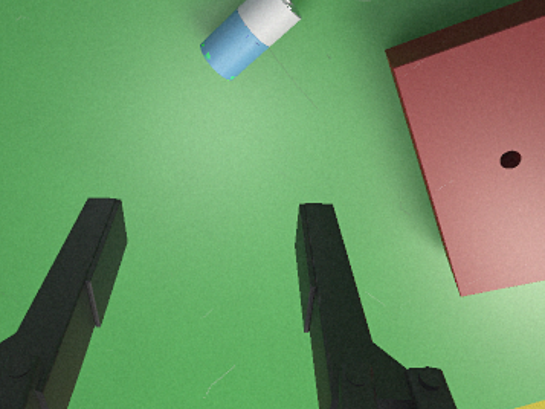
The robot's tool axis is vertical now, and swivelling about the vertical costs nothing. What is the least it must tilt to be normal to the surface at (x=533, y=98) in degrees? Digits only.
0

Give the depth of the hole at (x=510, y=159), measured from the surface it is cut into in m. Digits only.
0.015

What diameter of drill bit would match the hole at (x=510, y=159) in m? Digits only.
0.010

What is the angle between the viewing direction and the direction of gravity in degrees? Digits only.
30

